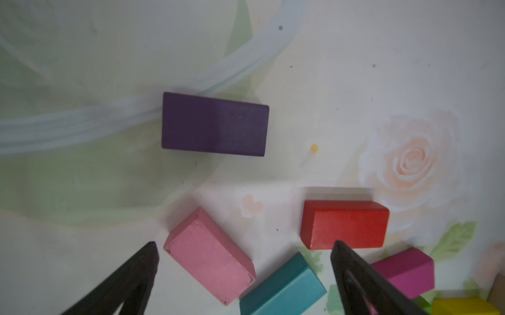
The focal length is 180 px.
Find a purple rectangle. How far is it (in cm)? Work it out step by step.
Location: (214, 124)
Opposite edges: (162, 120), (267, 130)
Apparent size = sqrt((267 - 162)^2 + (130 - 120)^2) = 105 px
True size ≈ 6.0 cm
Distance = focal length * true size / apparent size = 180 * 6.0 / 105 = 10.3 cm
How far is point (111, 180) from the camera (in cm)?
11.2
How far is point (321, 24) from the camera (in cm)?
11.7
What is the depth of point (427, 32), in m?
0.129
